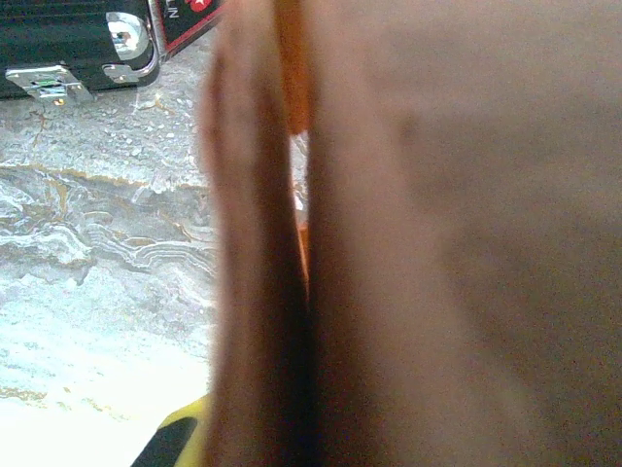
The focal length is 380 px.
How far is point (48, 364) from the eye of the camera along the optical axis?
0.223m

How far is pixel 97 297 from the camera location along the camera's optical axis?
0.229 meters

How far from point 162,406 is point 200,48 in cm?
22.8

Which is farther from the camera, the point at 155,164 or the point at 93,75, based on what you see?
the point at 155,164

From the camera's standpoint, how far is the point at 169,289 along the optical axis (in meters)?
0.238

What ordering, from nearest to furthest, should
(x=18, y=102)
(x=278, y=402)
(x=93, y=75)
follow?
(x=278, y=402), (x=93, y=75), (x=18, y=102)

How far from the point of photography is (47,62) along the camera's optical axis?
6.93 inches

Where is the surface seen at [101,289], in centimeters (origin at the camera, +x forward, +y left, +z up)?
(22.9, 13.0, -3.3)

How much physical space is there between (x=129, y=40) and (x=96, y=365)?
0.602 feet

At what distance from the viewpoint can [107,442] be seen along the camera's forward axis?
0.229 meters

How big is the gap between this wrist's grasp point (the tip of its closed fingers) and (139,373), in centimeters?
18.6

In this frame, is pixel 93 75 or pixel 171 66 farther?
pixel 171 66

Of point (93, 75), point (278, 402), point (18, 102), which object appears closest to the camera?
point (278, 402)

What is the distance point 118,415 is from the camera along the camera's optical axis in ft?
0.756

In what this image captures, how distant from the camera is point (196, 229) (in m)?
0.242

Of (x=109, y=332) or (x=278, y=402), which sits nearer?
(x=278, y=402)

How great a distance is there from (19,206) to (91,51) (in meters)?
0.107

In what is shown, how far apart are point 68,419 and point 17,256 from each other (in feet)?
0.332

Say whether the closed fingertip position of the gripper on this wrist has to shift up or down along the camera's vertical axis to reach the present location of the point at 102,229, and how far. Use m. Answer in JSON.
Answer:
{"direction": "up", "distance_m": 0.038}

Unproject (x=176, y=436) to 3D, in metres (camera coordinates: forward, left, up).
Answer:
(0.058, 0.021, -0.031)

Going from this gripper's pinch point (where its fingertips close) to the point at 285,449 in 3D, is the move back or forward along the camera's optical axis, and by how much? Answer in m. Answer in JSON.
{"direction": "back", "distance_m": 0.037}

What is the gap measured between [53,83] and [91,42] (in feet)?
0.119

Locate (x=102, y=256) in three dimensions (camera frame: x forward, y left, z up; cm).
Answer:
(23.0, 12.9, -1.3)

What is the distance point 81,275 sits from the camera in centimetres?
22.7

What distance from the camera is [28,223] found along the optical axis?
0.725ft

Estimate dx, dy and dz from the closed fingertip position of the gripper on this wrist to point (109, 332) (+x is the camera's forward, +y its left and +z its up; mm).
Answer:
(137, 127, -25)

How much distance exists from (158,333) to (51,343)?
60 mm
